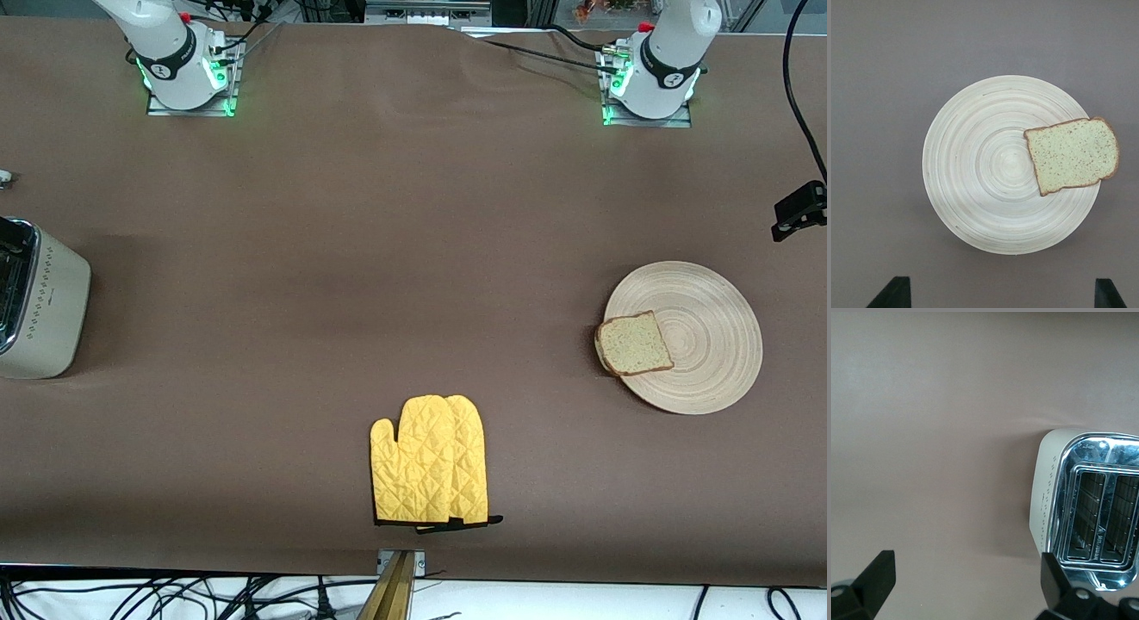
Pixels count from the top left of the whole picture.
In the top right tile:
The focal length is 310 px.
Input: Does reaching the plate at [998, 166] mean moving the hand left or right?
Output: Left, that's it.
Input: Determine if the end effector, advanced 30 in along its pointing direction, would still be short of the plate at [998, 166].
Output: Nope
